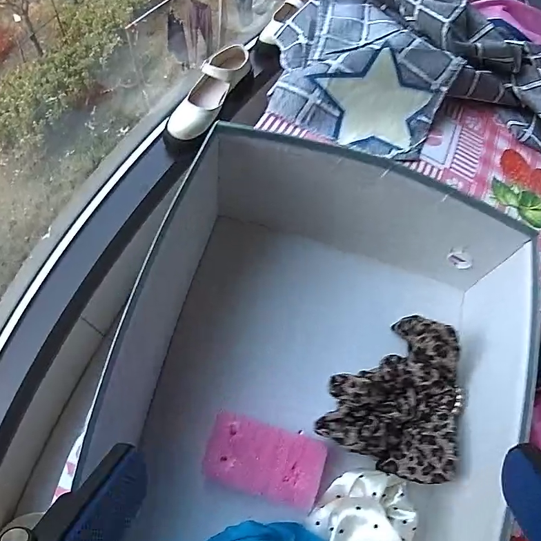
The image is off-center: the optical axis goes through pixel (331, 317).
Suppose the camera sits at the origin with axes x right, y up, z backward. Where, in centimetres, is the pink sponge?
-3.5, -8.1, -24.5

